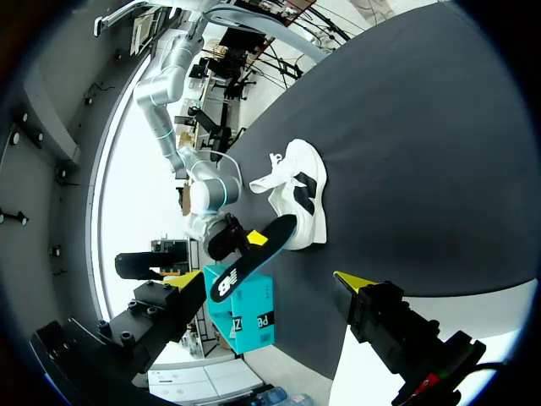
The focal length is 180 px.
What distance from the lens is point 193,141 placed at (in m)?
2.942

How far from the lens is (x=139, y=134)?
2.739m

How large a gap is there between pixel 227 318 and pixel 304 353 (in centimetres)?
48.3

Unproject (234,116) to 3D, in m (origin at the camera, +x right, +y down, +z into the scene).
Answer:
(-0.739, -1.968, 3.458)

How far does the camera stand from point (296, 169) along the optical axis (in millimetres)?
420

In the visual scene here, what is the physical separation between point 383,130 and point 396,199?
0.145 meters

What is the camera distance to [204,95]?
3121 mm

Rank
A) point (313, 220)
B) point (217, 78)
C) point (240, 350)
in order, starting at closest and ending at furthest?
point (313, 220) → point (240, 350) → point (217, 78)

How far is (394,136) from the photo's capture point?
10.62 inches

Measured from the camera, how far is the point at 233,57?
9.299 ft

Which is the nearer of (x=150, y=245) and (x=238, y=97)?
(x=150, y=245)

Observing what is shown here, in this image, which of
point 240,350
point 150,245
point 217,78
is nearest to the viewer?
point 240,350

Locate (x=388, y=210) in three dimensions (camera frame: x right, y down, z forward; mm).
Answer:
(228, 5, 286)

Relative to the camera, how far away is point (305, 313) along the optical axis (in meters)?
0.441

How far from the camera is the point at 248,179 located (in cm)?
78.7

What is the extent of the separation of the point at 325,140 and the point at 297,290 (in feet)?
1.396

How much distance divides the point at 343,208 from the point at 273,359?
2.463 metres

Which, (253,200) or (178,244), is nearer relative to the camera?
(253,200)

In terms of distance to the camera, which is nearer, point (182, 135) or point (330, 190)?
point (330, 190)

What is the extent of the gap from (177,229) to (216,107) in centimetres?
299.7

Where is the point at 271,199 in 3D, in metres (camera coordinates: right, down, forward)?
(0.007, -0.020, 0.429)

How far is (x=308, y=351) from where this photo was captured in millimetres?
402

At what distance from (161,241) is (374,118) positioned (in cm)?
299.6
